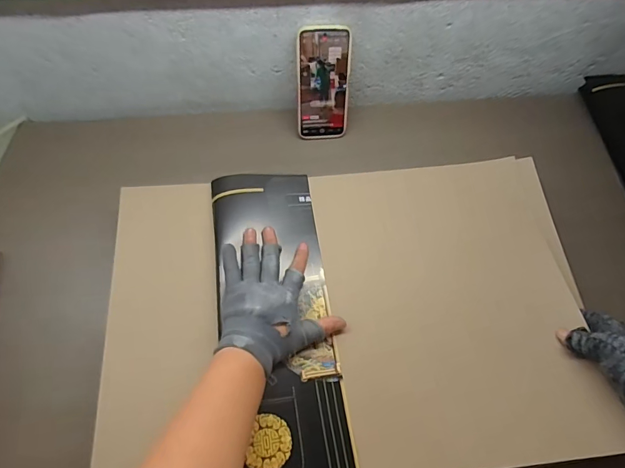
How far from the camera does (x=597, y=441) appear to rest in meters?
0.452

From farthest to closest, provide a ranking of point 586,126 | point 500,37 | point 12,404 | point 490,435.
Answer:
point 586,126
point 500,37
point 490,435
point 12,404

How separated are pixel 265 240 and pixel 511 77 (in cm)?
53.8

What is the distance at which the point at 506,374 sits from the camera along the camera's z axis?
1.803ft

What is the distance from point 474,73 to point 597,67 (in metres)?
0.227

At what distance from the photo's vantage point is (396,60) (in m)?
0.625

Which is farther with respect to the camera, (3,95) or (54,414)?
(3,95)

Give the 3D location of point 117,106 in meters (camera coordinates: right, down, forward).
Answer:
(-0.314, -0.206, 0.626)

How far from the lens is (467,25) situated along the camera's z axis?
0.584 metres

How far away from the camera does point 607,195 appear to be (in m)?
0.658

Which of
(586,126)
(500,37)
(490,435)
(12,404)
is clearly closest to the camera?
(12,404)

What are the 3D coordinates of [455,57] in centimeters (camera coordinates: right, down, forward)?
(23.6, -29.0, 63.8)

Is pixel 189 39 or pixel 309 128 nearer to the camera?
pixel 189 39

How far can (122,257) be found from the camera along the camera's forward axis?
1.589 ft

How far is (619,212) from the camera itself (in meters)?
0.639

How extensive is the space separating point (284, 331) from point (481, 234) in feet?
1.123

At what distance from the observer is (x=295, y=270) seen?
478 mm

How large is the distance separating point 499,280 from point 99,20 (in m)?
0.655

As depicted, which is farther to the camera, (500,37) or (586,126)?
(586,126)

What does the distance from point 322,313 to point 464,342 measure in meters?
0.255

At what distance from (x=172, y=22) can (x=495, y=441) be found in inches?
28.56

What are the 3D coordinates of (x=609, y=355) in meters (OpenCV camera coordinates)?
(0.317, 0.130, 0.413)

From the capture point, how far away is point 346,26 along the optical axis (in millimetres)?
549
